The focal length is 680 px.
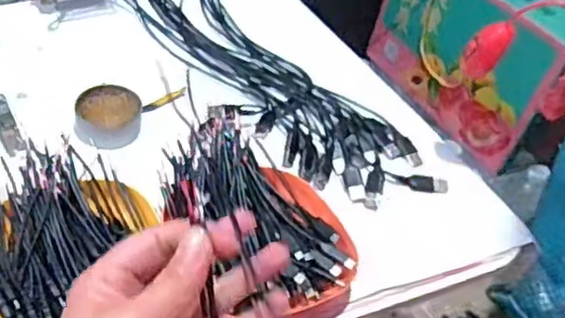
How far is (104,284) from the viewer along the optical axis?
315mm

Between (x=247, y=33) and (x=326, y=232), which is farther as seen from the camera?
(x=247, y=33)

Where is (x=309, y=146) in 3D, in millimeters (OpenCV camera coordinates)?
(22, -12, 648)

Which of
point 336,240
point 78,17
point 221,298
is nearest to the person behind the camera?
point 221,298

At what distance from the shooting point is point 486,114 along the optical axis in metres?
1.076

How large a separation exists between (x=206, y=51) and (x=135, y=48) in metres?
0.078

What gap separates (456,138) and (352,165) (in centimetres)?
54.7

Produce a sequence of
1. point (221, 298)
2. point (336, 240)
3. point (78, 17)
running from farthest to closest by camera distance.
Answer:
1. point (78, 17)
2. point (336, 240)
3. point (221, 298)

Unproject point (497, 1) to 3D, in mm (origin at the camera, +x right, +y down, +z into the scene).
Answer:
(287, -218, 1007)

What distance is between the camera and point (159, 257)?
1.079 feet

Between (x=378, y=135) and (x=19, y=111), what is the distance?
346 mm

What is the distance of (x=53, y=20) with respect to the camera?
734mm

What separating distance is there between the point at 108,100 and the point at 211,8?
23.3 cm

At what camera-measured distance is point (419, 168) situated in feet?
2.171

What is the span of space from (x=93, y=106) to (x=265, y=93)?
176mm

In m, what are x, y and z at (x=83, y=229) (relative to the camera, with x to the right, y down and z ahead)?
(-0.153, 0.055, 0.506)

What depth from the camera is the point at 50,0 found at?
2.479ft

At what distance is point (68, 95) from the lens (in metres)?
0.660

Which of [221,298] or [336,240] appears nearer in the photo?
[221,298]

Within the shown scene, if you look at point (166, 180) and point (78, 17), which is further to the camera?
point (78, 17)

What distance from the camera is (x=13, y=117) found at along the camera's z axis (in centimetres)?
62.1

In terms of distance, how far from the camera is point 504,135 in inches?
41.79

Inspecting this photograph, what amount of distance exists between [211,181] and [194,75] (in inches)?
7.54
